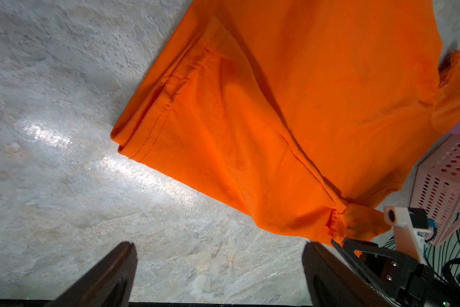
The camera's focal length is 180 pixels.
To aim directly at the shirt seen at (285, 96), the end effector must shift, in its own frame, up.
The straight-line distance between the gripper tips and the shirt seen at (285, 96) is 6.0 in.
